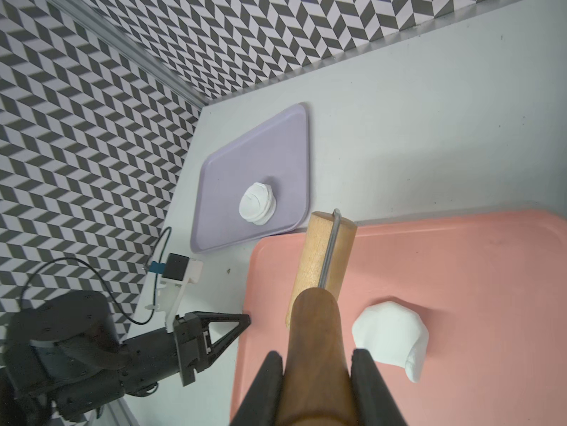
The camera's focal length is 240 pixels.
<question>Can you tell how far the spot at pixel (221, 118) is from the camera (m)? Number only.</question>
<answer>0.666</answer>
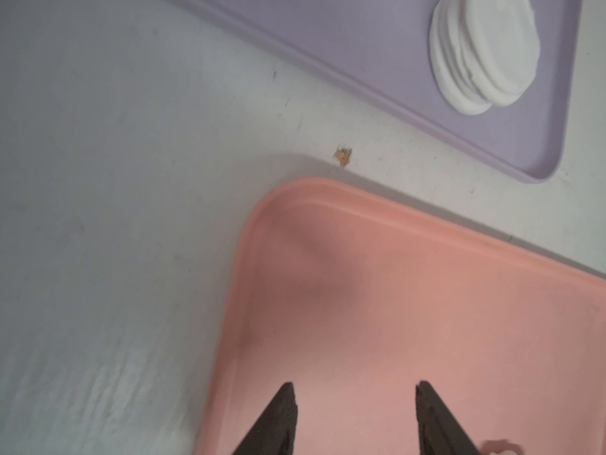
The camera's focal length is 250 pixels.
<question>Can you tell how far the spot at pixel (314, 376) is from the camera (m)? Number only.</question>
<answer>0.135</answer>
